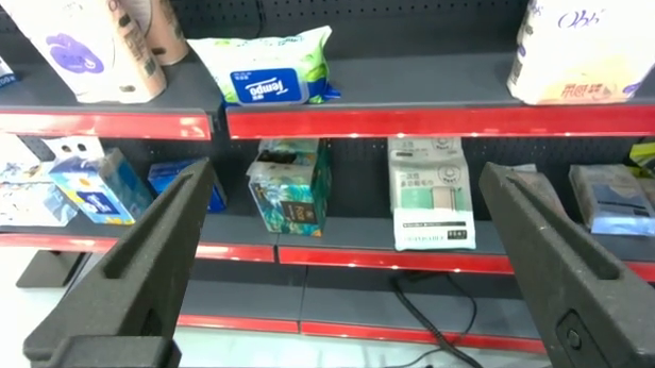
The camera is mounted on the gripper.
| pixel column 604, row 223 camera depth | 0.780 m. |
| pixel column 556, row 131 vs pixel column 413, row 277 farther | Pixel column 413, row 277. |
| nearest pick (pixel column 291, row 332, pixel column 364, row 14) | Pixel column 364, row 14. |
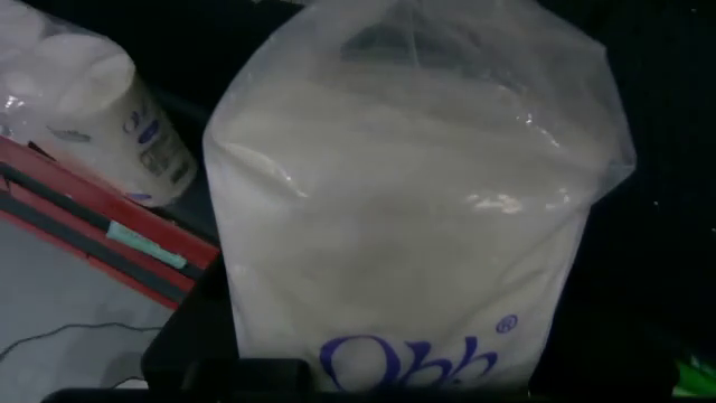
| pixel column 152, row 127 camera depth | 0.314 m. |
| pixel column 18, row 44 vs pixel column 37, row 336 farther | Pixel column 37, row 336. |
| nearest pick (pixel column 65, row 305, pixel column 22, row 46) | Pixel column 22, row 46. |
